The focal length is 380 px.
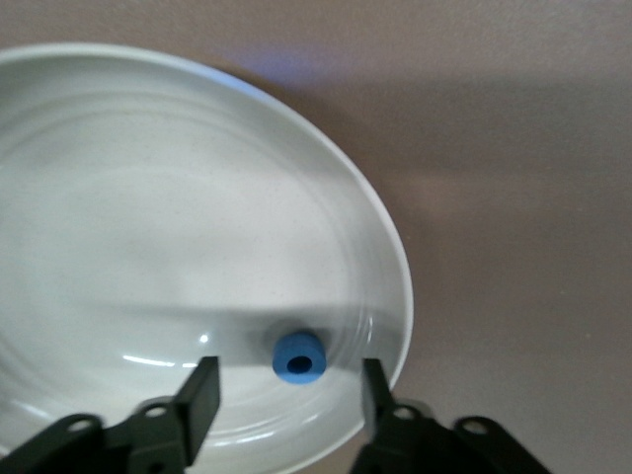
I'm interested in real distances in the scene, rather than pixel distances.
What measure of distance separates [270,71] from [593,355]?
204 millimetres

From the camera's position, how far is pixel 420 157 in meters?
0.14

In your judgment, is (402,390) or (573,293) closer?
(573,293)

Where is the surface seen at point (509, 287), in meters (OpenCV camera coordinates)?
(0.086, 0.022, 0.171)

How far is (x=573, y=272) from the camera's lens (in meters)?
0.17

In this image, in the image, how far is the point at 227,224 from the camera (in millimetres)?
148

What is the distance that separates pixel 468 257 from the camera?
16.3 cm

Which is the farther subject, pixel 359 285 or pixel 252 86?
pixel 359 285

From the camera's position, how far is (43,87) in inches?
4.48

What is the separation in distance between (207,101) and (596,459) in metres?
0.29

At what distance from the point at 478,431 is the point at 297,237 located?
0.290ft

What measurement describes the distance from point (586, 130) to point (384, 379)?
11.9cm

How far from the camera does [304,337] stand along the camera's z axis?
17.1cm

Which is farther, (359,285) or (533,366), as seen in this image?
(533,366)

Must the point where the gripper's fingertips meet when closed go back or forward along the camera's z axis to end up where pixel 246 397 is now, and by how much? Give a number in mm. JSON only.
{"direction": "forward", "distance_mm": 25}

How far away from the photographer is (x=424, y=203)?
0.497ft

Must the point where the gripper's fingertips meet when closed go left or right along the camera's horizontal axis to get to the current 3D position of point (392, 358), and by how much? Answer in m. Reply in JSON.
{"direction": "right", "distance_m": 0.041}

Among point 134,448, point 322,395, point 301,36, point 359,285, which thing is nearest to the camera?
point 134,448

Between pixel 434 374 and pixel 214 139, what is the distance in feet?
0.50

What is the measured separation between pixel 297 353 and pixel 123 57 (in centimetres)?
12.8

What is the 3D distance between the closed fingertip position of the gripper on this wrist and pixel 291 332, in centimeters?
2.0

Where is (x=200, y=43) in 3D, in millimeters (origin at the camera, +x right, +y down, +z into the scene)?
(-38, -64, 124)

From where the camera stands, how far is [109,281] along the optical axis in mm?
158

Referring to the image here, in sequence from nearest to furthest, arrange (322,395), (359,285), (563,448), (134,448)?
1. (134,448)
2. (359,285)
3. (322,395)
4. (563,448)

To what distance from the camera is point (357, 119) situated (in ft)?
0.45

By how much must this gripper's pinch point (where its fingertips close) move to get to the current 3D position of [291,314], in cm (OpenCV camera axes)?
(-0.1, -2.6, 0.4)

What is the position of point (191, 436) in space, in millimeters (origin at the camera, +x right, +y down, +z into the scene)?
(-41, 63, 121)
